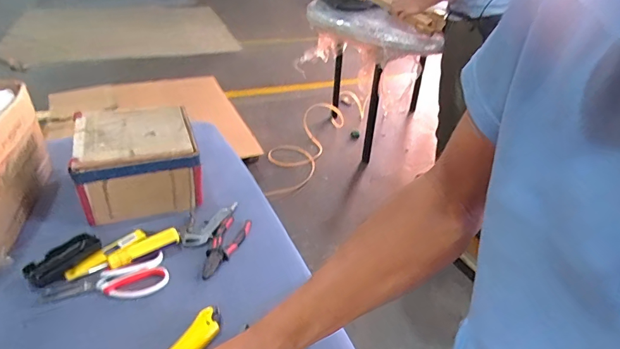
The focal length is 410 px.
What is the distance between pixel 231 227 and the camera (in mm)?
766

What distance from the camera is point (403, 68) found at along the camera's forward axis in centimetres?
199.9

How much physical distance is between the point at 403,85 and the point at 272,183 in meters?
0.850

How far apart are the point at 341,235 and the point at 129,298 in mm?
1452

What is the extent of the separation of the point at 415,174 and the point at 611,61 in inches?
91.31

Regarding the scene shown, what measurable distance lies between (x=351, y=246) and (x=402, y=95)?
6.187 feet

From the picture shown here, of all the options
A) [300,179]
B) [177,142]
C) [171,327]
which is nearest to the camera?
[171,327]

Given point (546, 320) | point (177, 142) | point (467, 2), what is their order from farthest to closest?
point (467, 2)
point (177, 142)
point (546, 320)

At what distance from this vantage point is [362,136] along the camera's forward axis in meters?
2.558

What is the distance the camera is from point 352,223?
6.820 feet

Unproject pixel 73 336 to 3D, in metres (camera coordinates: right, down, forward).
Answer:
(-0.332, 0.227, 0.572)

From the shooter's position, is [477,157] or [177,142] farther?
[177,142]

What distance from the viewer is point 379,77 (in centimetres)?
205.7

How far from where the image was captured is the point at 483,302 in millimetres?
292

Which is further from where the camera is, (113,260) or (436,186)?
(113,260)

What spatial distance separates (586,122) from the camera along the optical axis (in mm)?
211

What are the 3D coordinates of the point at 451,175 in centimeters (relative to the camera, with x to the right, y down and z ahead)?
(13.4, 0.1, 38.6)

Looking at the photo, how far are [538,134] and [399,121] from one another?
2557 mm

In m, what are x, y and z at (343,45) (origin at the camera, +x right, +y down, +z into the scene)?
(0.215, -0.819, 2.589)

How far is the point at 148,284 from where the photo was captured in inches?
25.32

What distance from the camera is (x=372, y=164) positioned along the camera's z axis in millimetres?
2384

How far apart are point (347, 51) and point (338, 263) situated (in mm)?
2427
